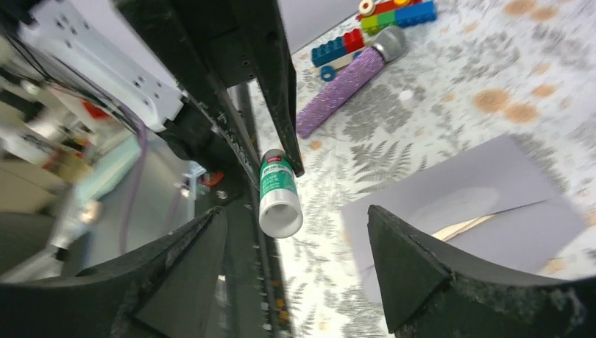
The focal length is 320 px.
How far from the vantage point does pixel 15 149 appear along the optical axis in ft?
2.623

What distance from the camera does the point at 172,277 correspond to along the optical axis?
8.6cm

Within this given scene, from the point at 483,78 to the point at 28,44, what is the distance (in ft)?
1.903

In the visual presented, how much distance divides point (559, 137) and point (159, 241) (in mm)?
409

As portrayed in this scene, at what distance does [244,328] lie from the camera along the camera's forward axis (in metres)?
0.399

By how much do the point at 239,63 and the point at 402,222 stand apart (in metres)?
0.143

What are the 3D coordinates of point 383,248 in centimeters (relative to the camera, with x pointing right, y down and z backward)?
(3.3, 3.0, -12.2)

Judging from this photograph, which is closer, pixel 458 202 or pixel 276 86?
pixel 276 86

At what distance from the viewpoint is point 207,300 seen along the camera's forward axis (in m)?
0.119

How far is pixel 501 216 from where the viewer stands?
1.067ft

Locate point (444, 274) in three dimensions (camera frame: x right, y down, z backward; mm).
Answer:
(33, 24, -72)

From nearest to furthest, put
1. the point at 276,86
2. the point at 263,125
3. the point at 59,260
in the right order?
the point at 276,86, the point at 263,125, the point at 59,260

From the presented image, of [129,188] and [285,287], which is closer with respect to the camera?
[285,287]

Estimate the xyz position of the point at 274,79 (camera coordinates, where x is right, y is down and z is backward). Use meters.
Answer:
(-0.012, -0.047, -0.168)

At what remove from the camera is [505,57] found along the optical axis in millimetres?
430

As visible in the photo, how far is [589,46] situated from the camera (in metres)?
0.379

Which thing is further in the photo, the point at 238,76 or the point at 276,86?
the point at 238,76

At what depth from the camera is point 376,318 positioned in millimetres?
331

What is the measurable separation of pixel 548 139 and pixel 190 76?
37.6 cm

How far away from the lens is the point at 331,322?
0.352 metres

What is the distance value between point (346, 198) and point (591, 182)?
25.3 cm

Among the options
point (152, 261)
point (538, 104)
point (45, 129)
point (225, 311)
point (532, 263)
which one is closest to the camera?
point (152, 261)

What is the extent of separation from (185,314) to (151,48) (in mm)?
117
